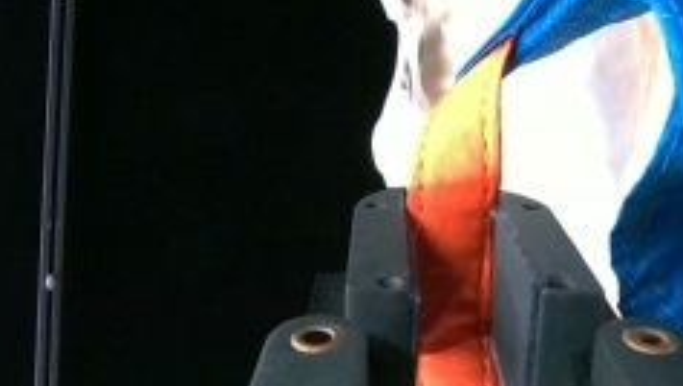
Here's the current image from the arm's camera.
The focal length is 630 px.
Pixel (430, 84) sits 28.2 cm from the camera.
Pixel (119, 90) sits 120.3 cm from the camera.
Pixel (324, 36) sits 135.8 cm from the camera.
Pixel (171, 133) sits 124.3 cm from the camera.
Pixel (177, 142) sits 124.9 cm from the camera.
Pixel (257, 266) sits 132.5 cm from the camera.
